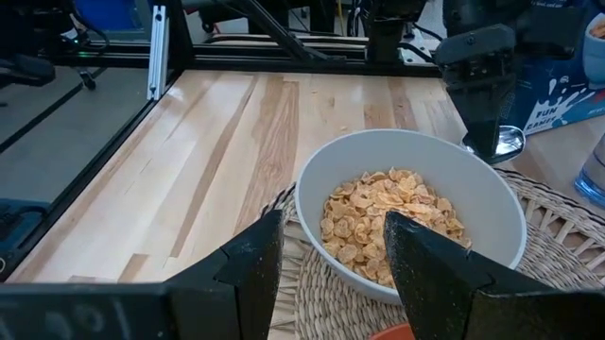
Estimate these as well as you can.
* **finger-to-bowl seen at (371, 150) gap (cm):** 21.1
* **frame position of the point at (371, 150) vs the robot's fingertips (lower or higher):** higher
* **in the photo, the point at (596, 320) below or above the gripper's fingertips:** below
